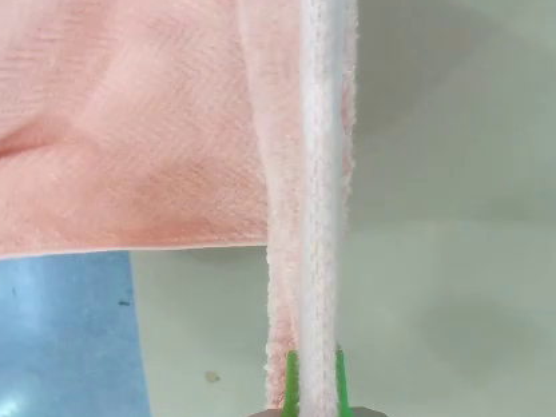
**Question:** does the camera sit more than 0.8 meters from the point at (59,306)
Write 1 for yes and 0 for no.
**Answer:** 1

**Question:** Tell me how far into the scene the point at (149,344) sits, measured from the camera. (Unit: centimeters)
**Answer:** Approximately 59.0 centimeters

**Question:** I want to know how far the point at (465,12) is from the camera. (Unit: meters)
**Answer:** Approximately 0.405 meters

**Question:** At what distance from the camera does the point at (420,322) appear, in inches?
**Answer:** Approximately 18.7 inches

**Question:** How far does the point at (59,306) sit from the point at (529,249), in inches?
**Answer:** Approximately 71.8 inches

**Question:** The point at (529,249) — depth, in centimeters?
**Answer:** Approximately 42.6 centimeters

